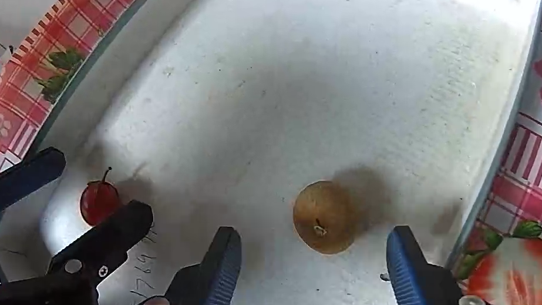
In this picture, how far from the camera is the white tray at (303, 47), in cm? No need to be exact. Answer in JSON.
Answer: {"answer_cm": 19}
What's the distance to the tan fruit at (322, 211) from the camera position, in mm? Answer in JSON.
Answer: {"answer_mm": 130}
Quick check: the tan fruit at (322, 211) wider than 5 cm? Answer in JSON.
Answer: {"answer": false}
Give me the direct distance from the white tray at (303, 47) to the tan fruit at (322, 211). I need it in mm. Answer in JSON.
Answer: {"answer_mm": 97}
